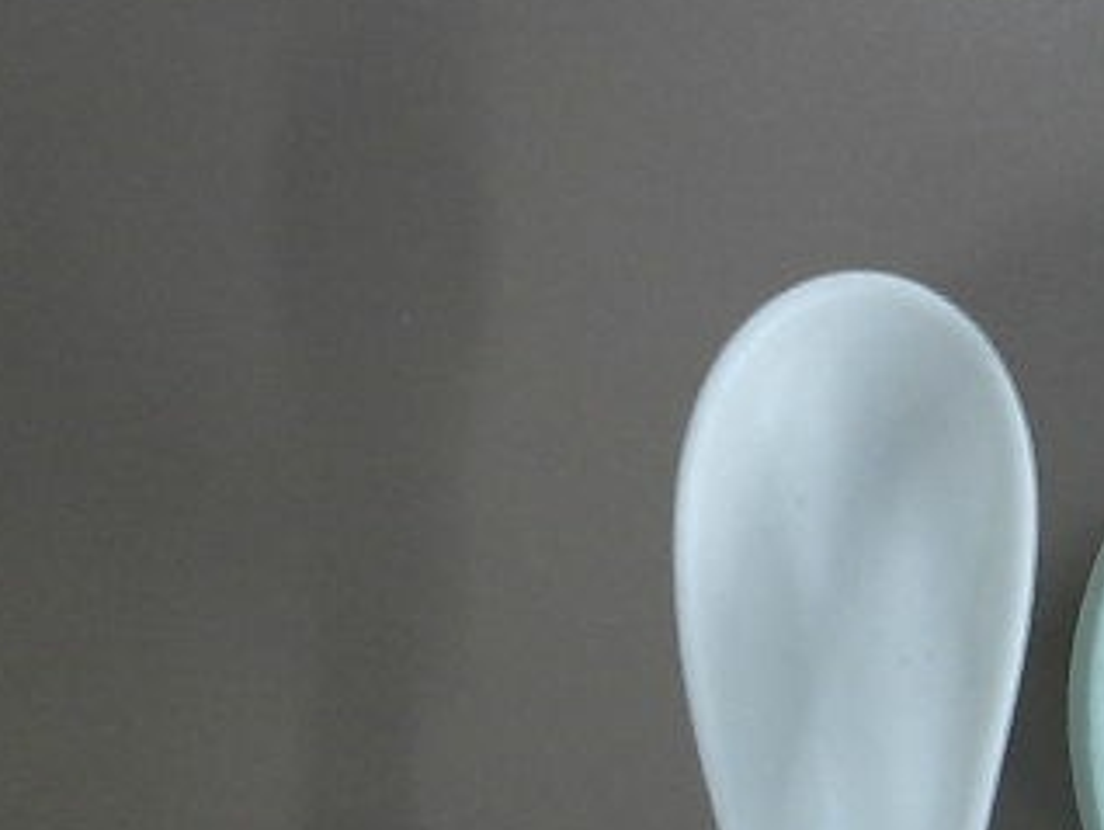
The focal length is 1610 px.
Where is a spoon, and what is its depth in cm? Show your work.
Pixel: (859, 515)
Edge pixels: (692, 706), (1012, 706)
Apparent size = 1012 − 692 = 320 px
Real size ≈ 3.4 cm
Depth = focal length × real size / apparent size = 1610 × 3.4 / 320 = 17.1 cm
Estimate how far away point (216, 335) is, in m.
0.27
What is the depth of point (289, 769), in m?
0.26
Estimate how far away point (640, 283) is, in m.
0.29
